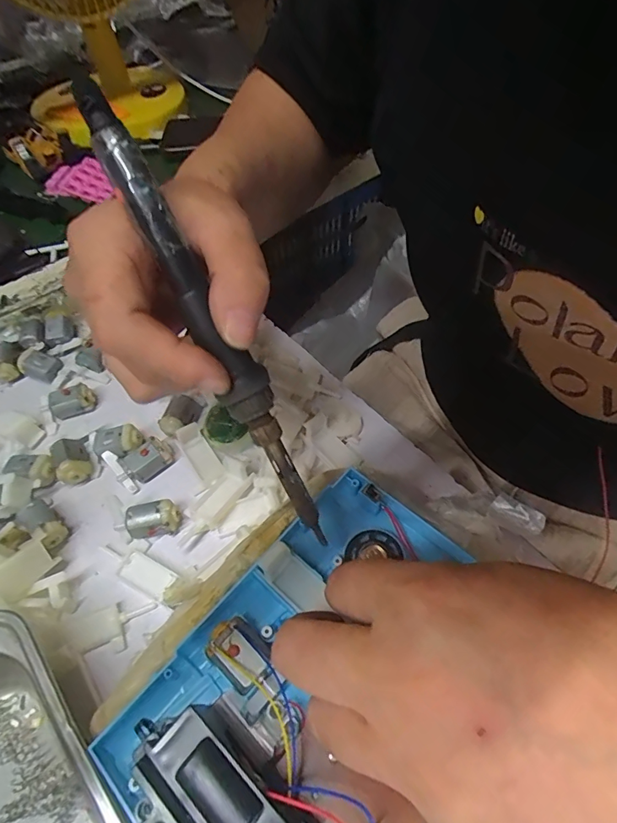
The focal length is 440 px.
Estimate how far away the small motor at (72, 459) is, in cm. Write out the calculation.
Opposite edges: (72, 439), (72, 485)
Real size ≈ 3.0 cm
Size in pixels = 485 - 439 = 46 px
Depth = focal length × real size / size in pixels = 440 × 3.0 / 46 = 28.7 cm
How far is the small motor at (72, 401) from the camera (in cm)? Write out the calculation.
Opposite edges: (48, 408), (95, 394)
Real size ≈ 3.5 cm
Size in pixels = √((95 - 48)² + (408 - 394)²) = 49 px
Depth = focal length × real size / size in pixels = 440 × 3.5 / 49 = 31.4 cm
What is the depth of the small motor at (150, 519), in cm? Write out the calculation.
Opposite edges: (124, 524), (182, 515)
Real size ≈ 3.4 cm
Size in pixels = √((182 - 124)² + (524 - 515)²) = 59 px
Depth = focal length × real size / size in pixels = 440 × 3.4 / 59 = 25.4 cm
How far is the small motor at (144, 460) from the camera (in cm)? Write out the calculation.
Opposite edges: (128, 475), (169, 445)
Real size ≈ 3.2 cm
Size in pixels = √((169 - 128)² + (475 - 445)²) = 51 px
Depth = focal length × real size / size in pixels = 440 × 3.2 / 51 = 27.6 cm
